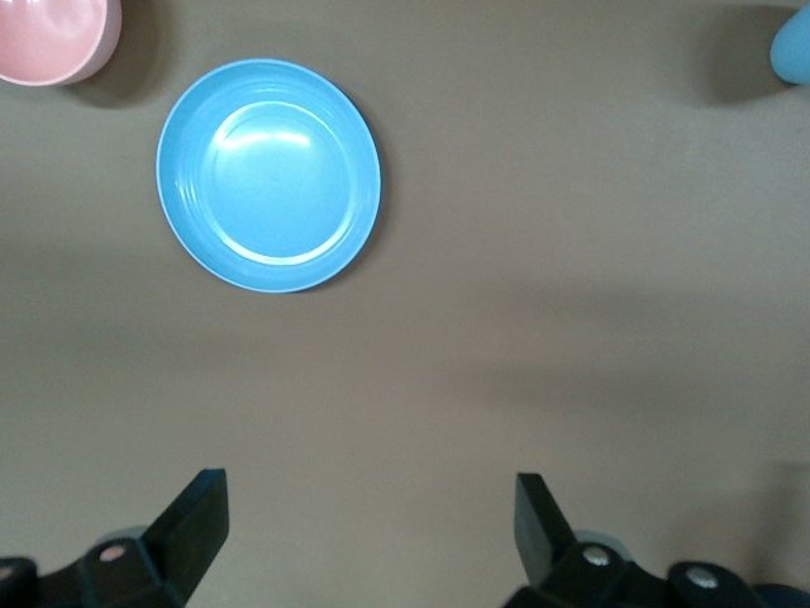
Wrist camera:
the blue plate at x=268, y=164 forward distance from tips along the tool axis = 0.300 m
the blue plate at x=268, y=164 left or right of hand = left
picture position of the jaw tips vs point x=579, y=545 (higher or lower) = higher
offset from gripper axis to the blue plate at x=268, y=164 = left by 0.113 m / up by 0.155 m
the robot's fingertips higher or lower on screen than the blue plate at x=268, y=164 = lower
